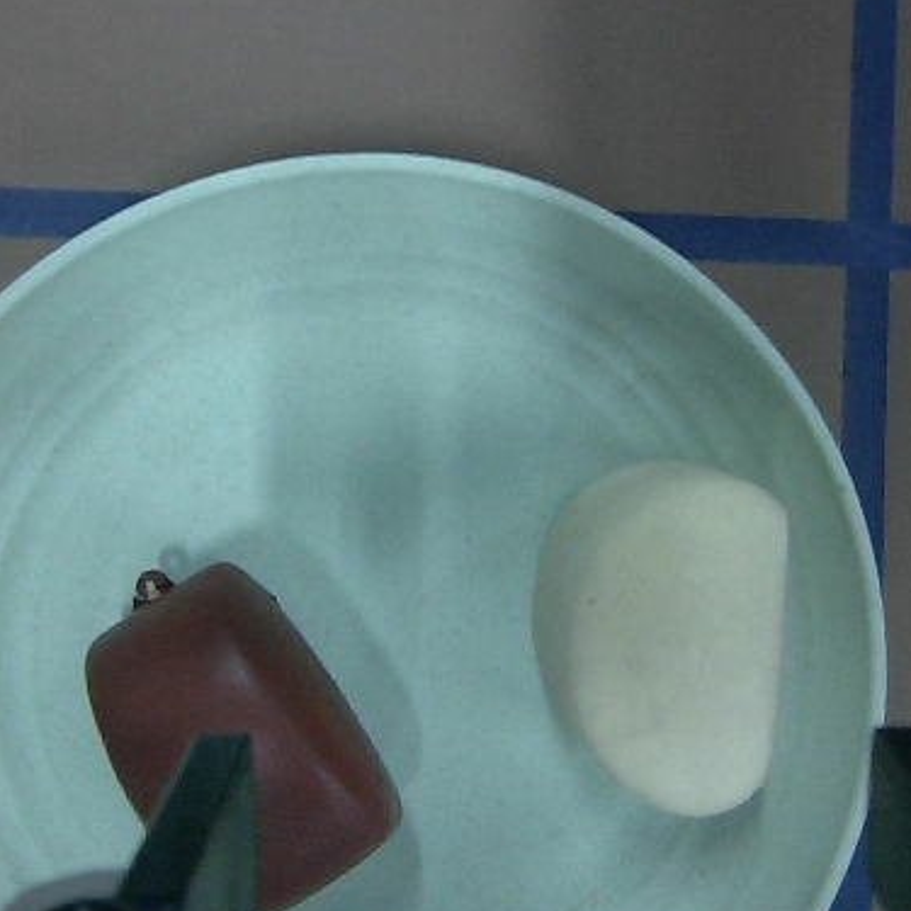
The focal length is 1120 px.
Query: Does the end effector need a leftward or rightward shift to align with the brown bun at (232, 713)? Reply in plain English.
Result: Left, judging by the image.
